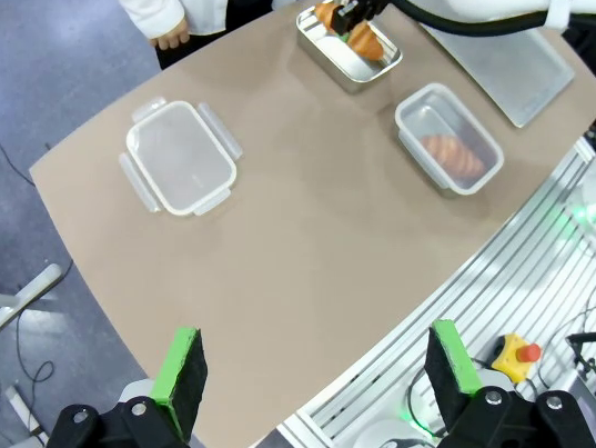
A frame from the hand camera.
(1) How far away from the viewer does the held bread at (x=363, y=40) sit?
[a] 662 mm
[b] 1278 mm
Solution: [a]
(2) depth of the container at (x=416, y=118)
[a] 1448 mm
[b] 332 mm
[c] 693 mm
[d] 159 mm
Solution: [c]
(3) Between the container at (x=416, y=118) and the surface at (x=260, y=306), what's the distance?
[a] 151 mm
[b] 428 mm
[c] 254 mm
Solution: [b]
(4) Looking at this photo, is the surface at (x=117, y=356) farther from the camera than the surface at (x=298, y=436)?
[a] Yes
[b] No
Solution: [a]
